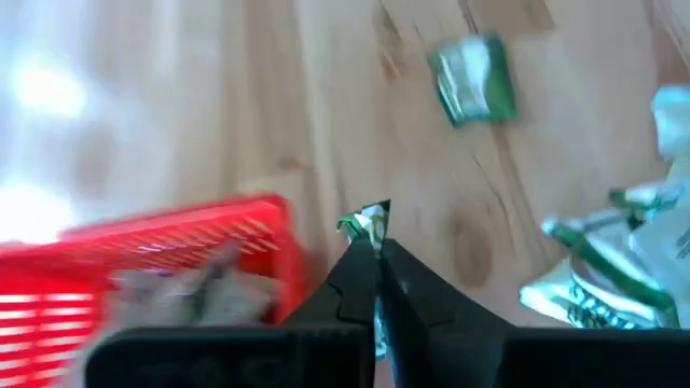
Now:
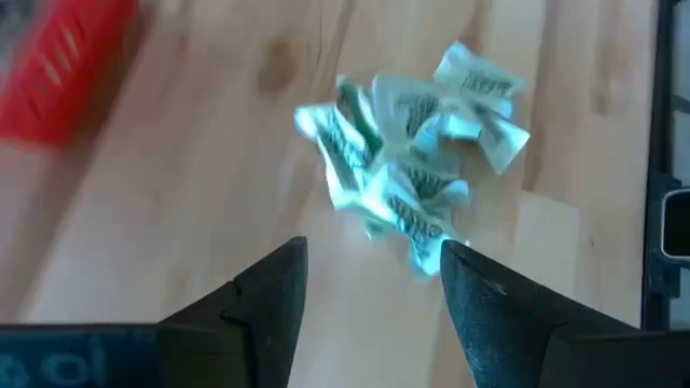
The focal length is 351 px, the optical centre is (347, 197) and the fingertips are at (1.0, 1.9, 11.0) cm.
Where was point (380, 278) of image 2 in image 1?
out of view
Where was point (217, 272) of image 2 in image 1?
out of view
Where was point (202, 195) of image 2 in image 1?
out of view
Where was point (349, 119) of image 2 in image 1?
[605, 281]
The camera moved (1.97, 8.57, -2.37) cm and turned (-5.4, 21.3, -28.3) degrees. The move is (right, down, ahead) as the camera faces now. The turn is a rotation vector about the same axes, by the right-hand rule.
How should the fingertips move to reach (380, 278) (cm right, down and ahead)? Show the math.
Same point in image 1: out of view, so can't triangulate
Depth by eye ~ 17.8 cm
Right of the camera = (x - centre x) * depth / focal length = (380 - 347) * 17.8 / 351 = 1.7 cm
Down from the camera = (y - centre y) * depth / focal length = (278 - 197) * 17.8 / 351 = 4.1 cm
From the fingertips = (right, down, depth) - fingertips = (1.7, 4.1, 17.8) - (1.0, 1.9, 11.0) = (0.7, 2.2, 6.8) cm
Would the fingertips close on that exact spot? no
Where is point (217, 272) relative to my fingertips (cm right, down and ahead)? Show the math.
Same point in image 1: out of view, so can't triangulate
Depth by eye ~ 16.1 cm
Right of the camera = (x - centre x) * depth / focal length = (217 - 347) * 16.1 / 351 = -6.0 cm
Down from the camera = (y - centre y) * depth / focal length = (272 - 197) * 16.1 / 351 = 3.4 cm
From the fingertips = (right, down, depth) - fingertips = (-6.0, 3.4, 16.1) - (1.0, 1.9, 11.0) = (-7.0, 1.5, 5.1) cm
Would the fingertips close on that exact spot? no
